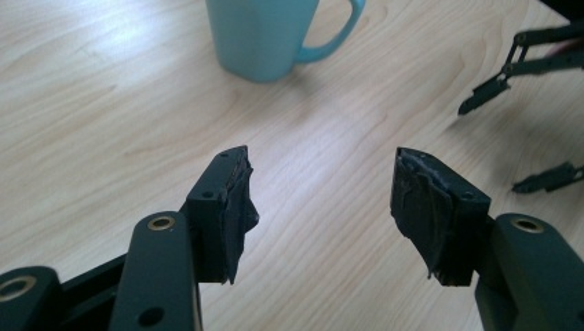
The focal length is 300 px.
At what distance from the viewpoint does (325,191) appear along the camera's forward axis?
0.730 feet

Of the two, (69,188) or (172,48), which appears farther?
(172,48)

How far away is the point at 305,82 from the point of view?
266 mm

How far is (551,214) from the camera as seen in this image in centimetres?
25.0

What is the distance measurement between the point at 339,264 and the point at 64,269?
0.544ft

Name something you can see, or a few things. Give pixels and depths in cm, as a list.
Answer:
- mug (266,35): 21.1 cm

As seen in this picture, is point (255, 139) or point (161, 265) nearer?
point (161, 265)

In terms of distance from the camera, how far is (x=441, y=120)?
27.6cm

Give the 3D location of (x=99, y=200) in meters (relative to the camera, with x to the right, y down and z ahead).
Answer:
(-0.123, 0.022, 0.191)

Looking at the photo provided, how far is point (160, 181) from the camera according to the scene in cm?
20.3

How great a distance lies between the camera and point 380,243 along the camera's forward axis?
212 mm

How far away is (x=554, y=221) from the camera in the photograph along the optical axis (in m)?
0.248

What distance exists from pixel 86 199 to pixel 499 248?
21.6 centimetres

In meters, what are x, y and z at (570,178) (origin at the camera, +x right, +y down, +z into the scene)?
(0.201, 0.009, 0.214)

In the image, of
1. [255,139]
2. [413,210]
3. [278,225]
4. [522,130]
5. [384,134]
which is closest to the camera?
[413,210]

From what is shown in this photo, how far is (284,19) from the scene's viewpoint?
20.1cm

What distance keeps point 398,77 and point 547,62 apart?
0.366ft

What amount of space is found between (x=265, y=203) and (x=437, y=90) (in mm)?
208
